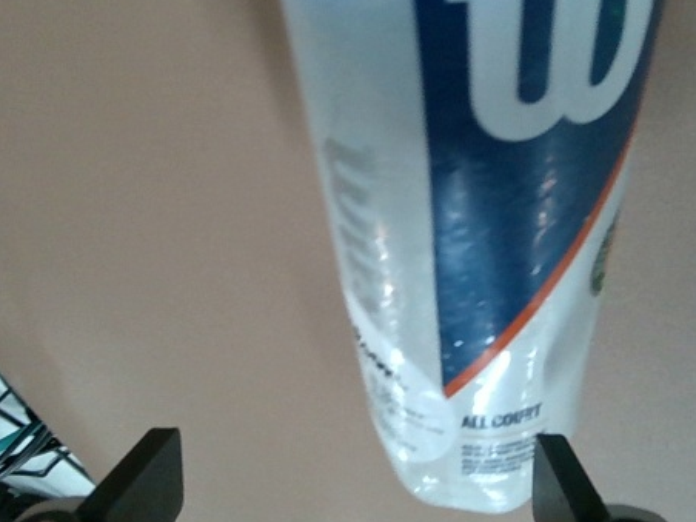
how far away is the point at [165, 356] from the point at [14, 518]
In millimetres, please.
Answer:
Looks like 400 millimetres.
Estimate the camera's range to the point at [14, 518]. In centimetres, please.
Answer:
The point at [14, 518] sits about 60 centimetres away.
